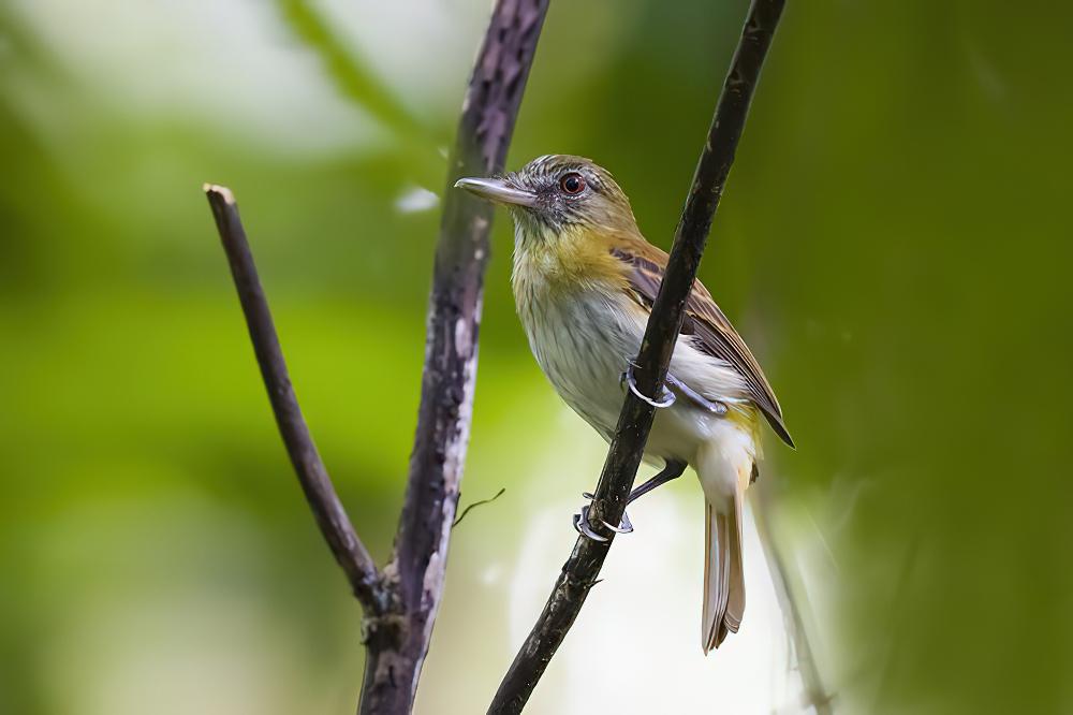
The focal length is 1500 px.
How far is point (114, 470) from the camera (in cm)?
56.6
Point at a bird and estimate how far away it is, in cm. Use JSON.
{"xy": [601, 344], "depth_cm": 42.5}
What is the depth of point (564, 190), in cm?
47.3
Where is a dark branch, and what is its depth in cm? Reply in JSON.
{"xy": [292, 410], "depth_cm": 37.8}
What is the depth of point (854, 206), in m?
0.506
